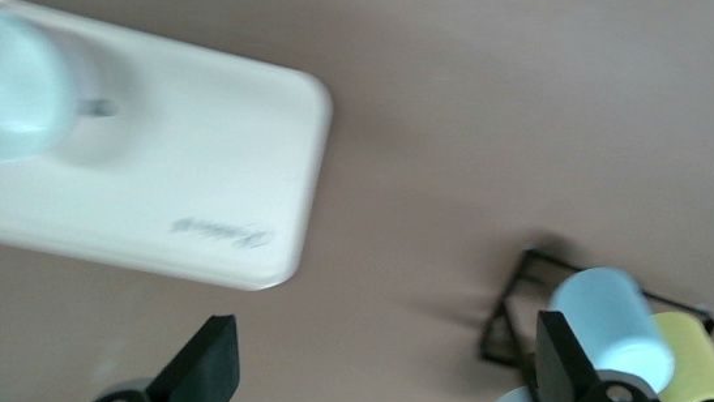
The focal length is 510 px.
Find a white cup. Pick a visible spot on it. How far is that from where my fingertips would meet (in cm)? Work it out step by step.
Where the fingertips would meet: at (390, 322), depth ≈ 16.4 cm
White cup: at (29, 89), depth ≈ 42.7 cm
Ahead = object depth − fingertip depth = 42.7 − 16.4 = 26.3 cm
Right of the fingertips ≈ -32.4 cm
Down from the fingertips ≈ -9.8 cm
Distance = √(ahead² + right² + down²) = √(26.3² + (-32.4)² + (-9.8)²) = 42.9 cm
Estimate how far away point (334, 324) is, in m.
0.525
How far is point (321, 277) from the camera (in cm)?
51.1
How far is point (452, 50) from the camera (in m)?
0.460
